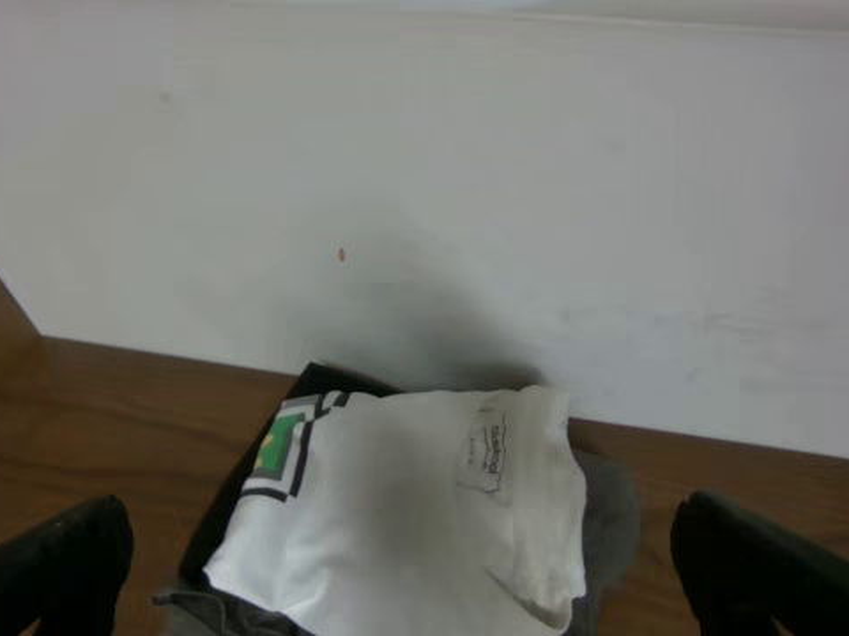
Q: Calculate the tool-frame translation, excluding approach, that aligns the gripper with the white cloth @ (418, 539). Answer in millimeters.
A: 8 millimeters right, 200 millimeters down
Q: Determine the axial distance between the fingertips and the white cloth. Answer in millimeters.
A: 181 millimeters
